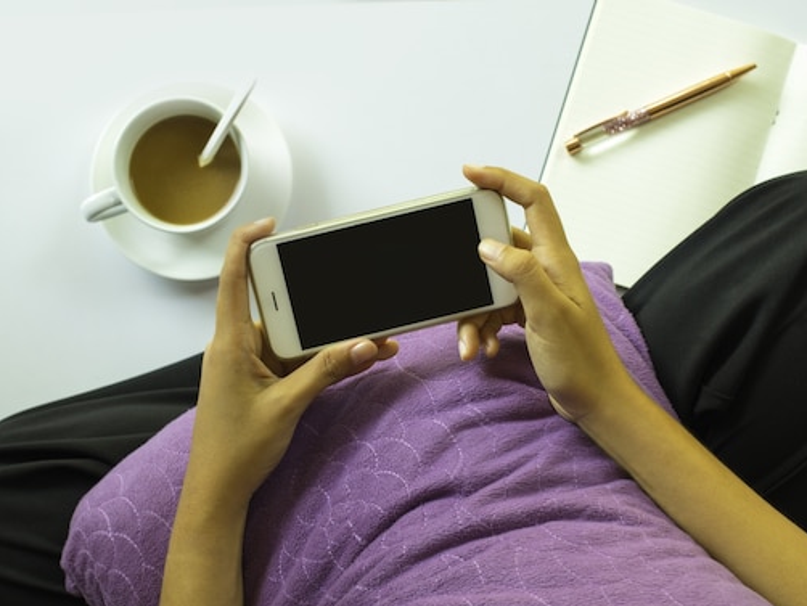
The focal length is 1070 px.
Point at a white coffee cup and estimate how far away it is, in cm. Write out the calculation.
Location: (172, 169)
Endpoints: (81, 208), (243, 140)
Apparent size = √((243 - 81)² + (208 - 140)²) = 176 px
Real size ≈ 11.3 cm
Distance = focal length × real size / apparent size = 1070 × 11.3 / 176 = 68.7 cm
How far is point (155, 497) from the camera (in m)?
0.612
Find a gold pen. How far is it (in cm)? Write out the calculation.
Location: (655, 108)
Endpoints: (566, 147), (756, 66)
Apparent size = √((756 - 566)² + (147 - 66)²) = 207 px
Real size ≈ 13.8 cm
Distance = focal length × real size / apparent size = 1070 × 13.8 / 207 = 71.3 cm
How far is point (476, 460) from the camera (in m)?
0.580
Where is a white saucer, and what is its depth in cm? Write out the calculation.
Location: (216, 238)
Endpoints: (126, 254), (277, 126)
Apparent size = √((277 - 126)² + (254 - 126)²) = 198 px
Real size ≈ 13.1 cm
Distance = focal length × real size / apparent size = 1070 × 13.1 / 198 = 70.8 cm
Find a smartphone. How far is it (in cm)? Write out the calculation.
Location: (380, 272)
Endpoints: (258, 304), (508, 237)
Apparent size = √((508 - 258)² + (304 - 237)²) = 259 px
Real size ≈ 14.4 cm
Distance = focal length × real size / apparent size = 1070 × 14.4 / 259 = 59.5 cm
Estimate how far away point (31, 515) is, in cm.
66.8
